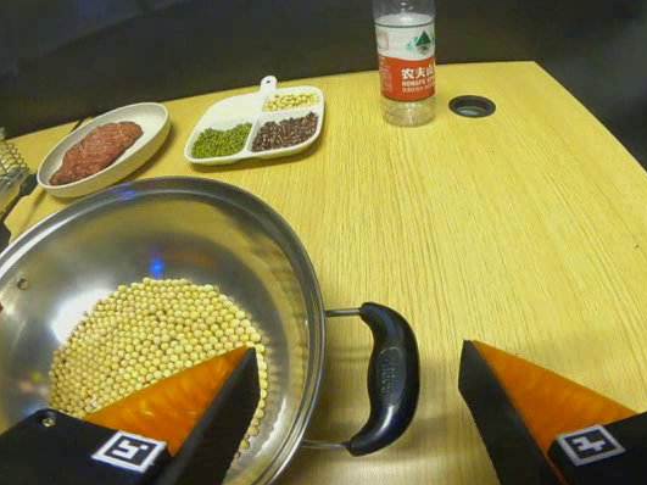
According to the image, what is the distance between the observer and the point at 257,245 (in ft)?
0.772

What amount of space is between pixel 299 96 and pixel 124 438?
47.1 cm

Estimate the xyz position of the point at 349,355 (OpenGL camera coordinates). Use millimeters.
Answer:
(14, -78, -229)

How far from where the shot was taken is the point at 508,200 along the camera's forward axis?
0.293 m

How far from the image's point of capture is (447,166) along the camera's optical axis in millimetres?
339

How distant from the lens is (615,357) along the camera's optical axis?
0.590ft

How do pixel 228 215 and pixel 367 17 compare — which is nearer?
pixel 228 215

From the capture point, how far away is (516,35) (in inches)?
17.46

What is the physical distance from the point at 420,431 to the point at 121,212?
268 mm

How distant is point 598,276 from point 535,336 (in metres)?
0.074

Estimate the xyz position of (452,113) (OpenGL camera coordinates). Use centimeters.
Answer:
(14.7, 16.4, -40.5)

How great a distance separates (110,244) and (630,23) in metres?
0.747

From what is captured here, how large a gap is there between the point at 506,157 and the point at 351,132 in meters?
0.171

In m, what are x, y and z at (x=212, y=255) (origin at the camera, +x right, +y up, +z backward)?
(-0.078, -0.012, -0.268)

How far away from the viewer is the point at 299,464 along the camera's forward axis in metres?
0.183

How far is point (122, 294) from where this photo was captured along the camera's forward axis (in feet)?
0.925

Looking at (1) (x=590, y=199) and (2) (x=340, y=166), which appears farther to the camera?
(2) (x=340, y=166)

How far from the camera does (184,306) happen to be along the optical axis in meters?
0.266

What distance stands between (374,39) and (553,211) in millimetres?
379

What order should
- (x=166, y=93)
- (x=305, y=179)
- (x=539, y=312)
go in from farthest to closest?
(x=166, y=93)
(x=305, y=179)
(x=539, y=312)

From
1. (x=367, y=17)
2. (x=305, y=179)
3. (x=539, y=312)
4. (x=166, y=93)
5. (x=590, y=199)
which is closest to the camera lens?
(x=539, y=312)

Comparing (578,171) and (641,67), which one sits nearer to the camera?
(578,171)

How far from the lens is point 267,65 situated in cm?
52.2
